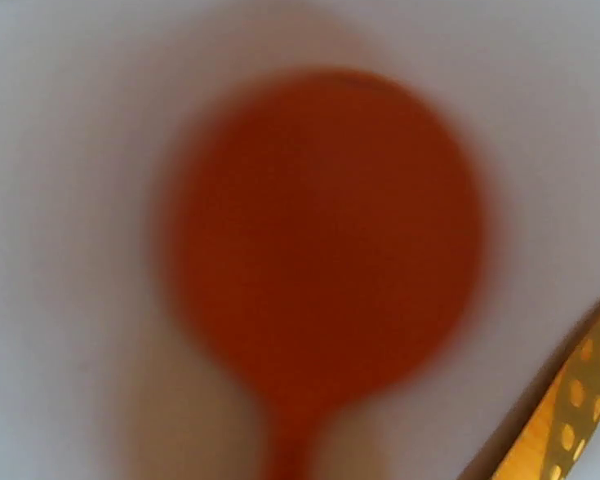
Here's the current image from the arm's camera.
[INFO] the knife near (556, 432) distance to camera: 7.6 centimeters
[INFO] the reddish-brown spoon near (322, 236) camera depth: 6.6 centimeters
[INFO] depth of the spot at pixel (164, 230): 6.8 centimeters
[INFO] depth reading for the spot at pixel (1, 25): 6.8 centimeters
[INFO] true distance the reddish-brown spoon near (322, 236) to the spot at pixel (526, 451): 4.8 centimeters
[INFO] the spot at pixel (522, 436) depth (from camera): 7.6 centimeters
